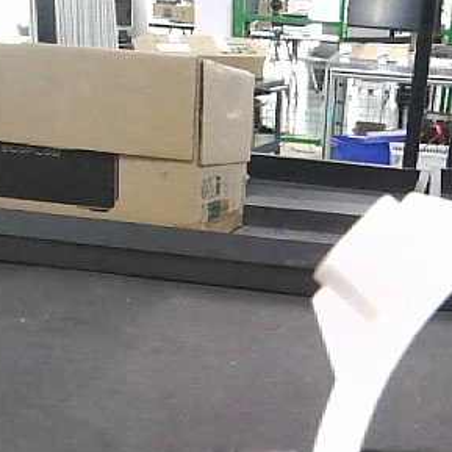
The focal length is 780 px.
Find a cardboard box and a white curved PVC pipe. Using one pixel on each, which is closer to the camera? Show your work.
Cardboard box: at (47, 127), depth ≈ 102.9 cm
White curved PVC pipe: at (415, 247), depth ≈ 12.9 cm
Depths: 12.9 < 102.9
Closer to the camera: white curved PVC pipe
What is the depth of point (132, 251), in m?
1.047
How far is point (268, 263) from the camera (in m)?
1.020
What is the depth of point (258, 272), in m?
1.028
